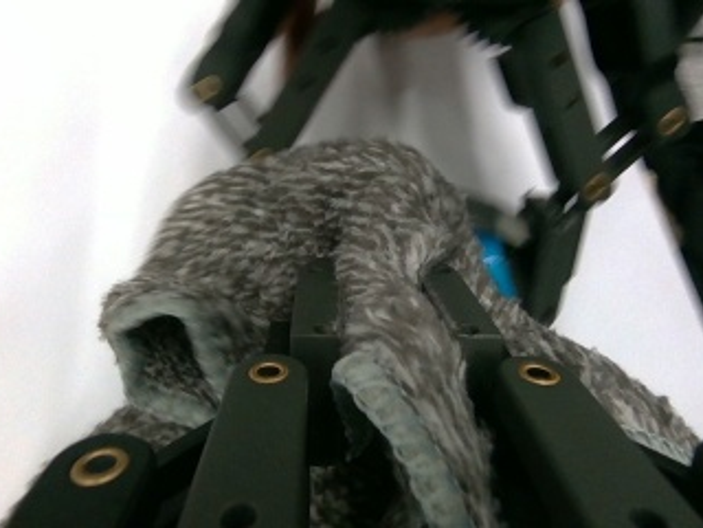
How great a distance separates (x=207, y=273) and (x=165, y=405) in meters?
0.028

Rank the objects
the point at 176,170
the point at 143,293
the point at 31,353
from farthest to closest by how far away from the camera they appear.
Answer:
the point at 176,170, the point at 31,353, the point at 143,293

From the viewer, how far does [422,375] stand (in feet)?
0.232

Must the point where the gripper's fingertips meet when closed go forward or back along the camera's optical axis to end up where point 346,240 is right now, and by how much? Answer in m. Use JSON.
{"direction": "back", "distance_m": 0.020}

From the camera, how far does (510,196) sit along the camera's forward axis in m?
0.179

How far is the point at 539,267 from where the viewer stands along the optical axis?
5.24 inches

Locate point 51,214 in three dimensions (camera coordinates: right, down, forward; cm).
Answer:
(-10.8, -1.8, 16.6)

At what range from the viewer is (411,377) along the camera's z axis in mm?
70

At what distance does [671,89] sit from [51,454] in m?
0.192

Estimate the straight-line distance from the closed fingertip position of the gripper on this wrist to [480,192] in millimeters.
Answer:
85

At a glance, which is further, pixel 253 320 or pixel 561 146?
pixel 561 146

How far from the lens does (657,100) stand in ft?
0.379

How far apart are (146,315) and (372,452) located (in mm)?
48

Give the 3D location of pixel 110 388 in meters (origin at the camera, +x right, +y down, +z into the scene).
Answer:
(-0.075, 0.039, 0.144)

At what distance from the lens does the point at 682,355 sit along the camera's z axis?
0.158 meters

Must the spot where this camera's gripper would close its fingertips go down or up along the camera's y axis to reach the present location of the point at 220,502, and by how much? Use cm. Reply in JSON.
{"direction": "down", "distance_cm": 1.7}

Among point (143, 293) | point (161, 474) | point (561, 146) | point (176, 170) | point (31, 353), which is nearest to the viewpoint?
point (161, 474)

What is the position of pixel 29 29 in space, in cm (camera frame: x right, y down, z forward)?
(-14.0, -10.2, 20.0)

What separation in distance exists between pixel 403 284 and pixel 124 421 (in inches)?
2.53

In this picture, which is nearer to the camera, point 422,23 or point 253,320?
point 253,320

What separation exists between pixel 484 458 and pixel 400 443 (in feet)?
0.047

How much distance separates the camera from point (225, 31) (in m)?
0.114

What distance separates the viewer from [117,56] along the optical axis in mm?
197

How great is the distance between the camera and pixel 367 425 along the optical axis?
0.075 meters

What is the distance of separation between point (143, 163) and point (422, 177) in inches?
4.83

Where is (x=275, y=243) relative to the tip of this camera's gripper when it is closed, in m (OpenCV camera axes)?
(-0.020, -0.012, -0.016)

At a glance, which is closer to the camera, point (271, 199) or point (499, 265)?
point (271, 199)
